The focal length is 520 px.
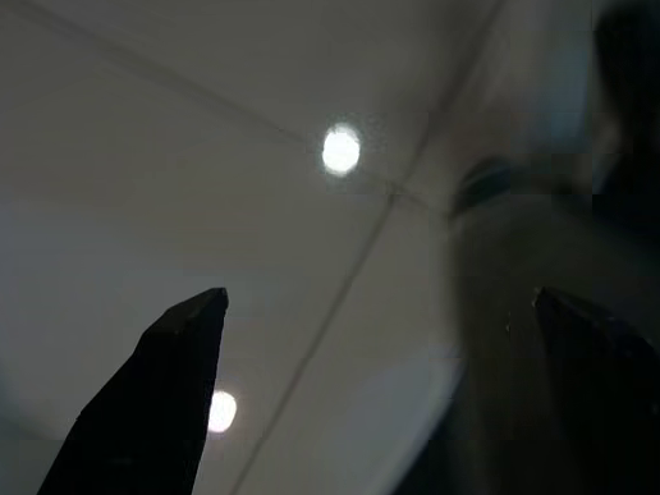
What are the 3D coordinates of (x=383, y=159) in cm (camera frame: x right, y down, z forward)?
(6.7, -11.1, 65.8)

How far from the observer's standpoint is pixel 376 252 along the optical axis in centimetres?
70.0

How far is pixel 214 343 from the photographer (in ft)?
0.354

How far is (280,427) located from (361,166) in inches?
16.23

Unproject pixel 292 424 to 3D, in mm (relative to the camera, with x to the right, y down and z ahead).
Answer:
(-57, 266, 786)

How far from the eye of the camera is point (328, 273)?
71.4 centimetres

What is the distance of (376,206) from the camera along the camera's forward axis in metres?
0.679

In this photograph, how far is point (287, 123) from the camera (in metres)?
0.654

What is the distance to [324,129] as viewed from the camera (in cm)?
65.3

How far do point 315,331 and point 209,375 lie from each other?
646 mm

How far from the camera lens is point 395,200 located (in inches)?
26.48

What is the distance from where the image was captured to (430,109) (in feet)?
2.081

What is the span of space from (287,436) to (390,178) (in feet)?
1.385

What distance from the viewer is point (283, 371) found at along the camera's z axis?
2.503ft

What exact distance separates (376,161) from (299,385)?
0.345 m

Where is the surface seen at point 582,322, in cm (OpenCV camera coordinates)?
(4.5, 1.4, 9.2)

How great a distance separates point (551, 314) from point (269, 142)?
0.590 m
